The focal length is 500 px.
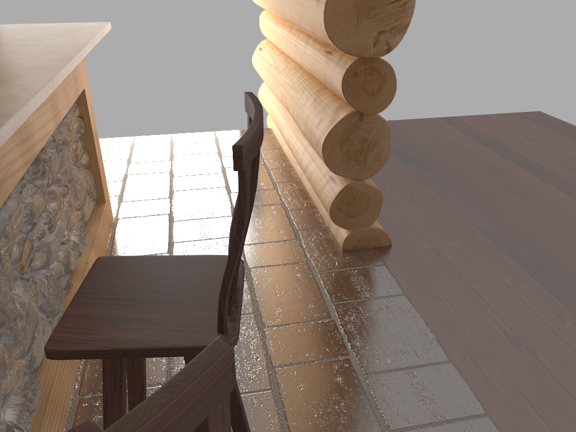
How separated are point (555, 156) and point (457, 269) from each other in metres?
2.40

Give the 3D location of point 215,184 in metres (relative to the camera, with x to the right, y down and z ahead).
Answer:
(-0.59, -0.26, 4.04)

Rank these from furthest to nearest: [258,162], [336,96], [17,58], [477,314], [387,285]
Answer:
1. [336,96]
2. [387,285]
3. [477,314]
4. [17,58]
5. [258,162]

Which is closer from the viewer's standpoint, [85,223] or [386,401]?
[386,401]

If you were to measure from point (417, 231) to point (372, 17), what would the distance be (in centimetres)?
147

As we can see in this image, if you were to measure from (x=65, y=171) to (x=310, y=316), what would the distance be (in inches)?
56.6

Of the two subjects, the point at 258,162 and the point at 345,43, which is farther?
the point at 345,43

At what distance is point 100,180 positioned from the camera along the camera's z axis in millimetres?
3186

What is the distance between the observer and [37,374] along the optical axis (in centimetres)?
190

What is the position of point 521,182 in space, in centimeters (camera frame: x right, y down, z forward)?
(190, -27, 405)

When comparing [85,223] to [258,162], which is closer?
[258,162]

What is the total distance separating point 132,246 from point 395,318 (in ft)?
5.53

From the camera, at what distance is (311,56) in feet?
10.4

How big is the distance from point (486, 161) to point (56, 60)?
3.67 meters

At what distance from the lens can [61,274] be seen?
227cm

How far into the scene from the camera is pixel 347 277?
9.34 ft

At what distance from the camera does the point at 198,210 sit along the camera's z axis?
3.62 metres

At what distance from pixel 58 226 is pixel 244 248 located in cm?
115

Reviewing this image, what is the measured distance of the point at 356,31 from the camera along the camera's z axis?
2430mm

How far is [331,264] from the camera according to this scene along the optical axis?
2969 millimetres

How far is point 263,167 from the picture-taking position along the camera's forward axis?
4350mm

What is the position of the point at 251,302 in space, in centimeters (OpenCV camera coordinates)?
(-19, 46, 263)

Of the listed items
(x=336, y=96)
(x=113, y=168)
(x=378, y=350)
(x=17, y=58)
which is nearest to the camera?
(x=17, y=58)
